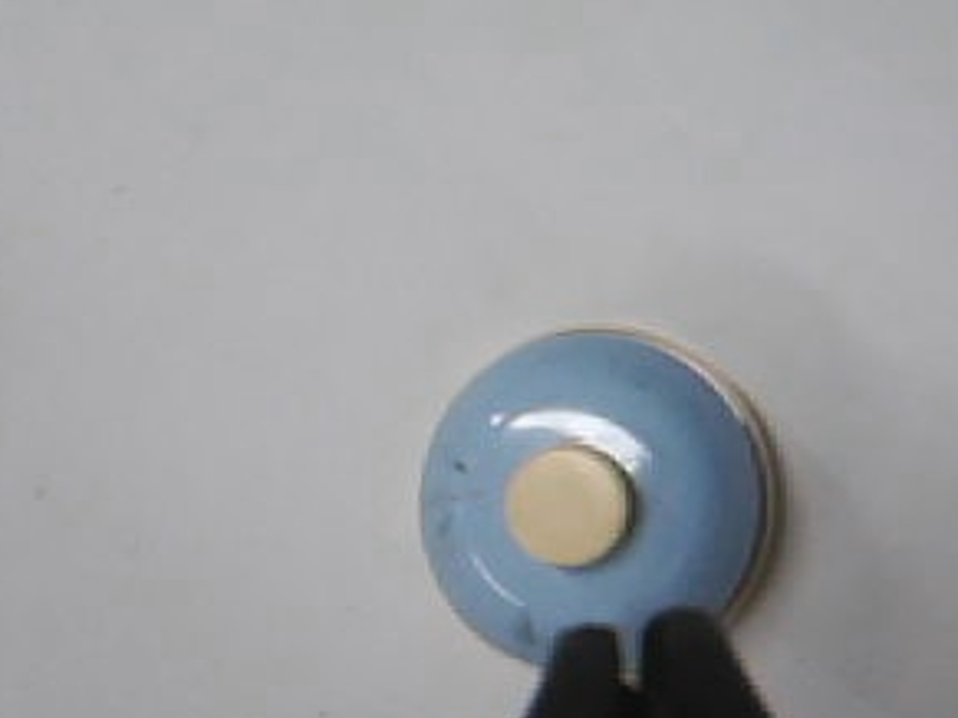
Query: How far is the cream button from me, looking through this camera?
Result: The camera is 25.6 centimetres from the cream button.
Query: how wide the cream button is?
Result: Around 1.9 centimetres across.
